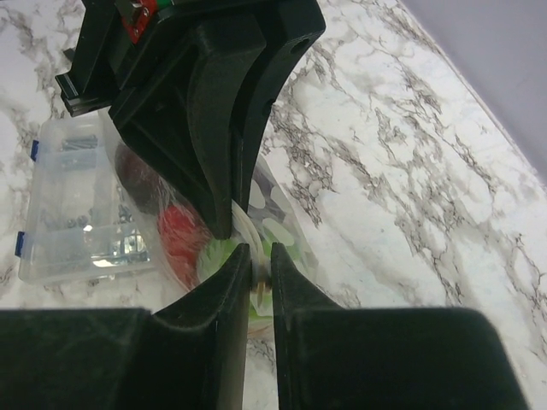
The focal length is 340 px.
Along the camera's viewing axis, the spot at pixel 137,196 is 25 centimetres out.
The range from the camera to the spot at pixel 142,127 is 15 centimetres.
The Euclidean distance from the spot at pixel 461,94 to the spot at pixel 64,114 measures 60 centimetres.
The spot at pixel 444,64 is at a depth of 56 centimetres.
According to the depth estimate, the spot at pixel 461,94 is 53 centimetres from the camera.
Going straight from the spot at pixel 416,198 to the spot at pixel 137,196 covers 35 centimetres.
